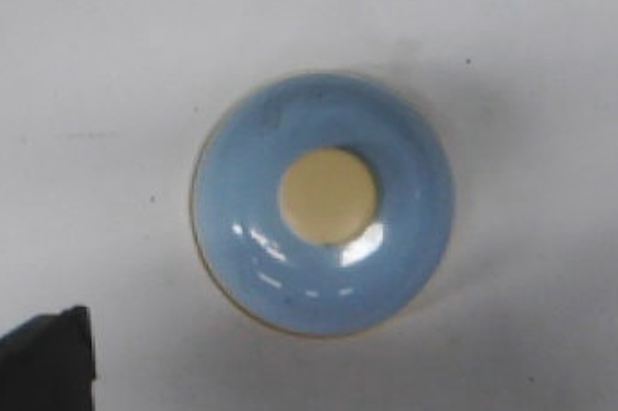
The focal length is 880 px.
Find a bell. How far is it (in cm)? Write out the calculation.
Position in the image: (324, 203)
Edges: (322, 72), (322, 336)
Size in the image = 336 − 72 = 264 px
True size ≈ 6.0 cm
Distance = focal length × true size / size in the image = 880 × 6.0 / 264 = 20.0 cm
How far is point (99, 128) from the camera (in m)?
0.222
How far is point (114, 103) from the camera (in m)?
0.223
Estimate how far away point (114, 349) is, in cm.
21.8
